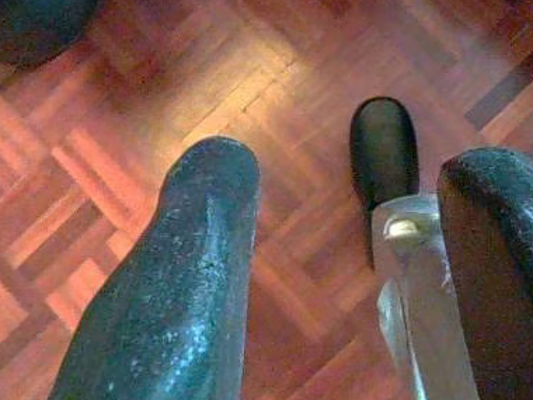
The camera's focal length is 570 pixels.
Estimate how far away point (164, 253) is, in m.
0.07
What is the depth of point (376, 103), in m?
0.64
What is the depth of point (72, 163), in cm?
67.1
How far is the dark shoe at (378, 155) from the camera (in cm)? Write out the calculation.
Real span ≈ 7.4 cm
Endpoints: (350, 159), (417, 150)
Span in the image = √((417 - 350)² + (159 - 150)²) = 68 px
Distance = focal length · real span / span in the image = 570 · 7.4 / 68 = 62.0 cm
